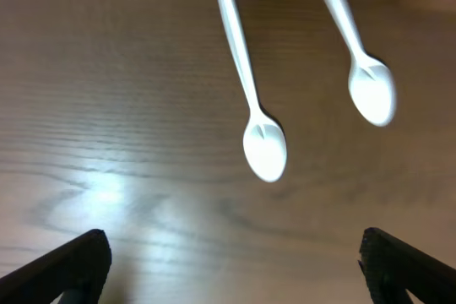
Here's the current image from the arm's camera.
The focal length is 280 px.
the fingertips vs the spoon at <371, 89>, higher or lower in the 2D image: lower
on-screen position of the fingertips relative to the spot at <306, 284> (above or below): above
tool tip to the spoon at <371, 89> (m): 0.210
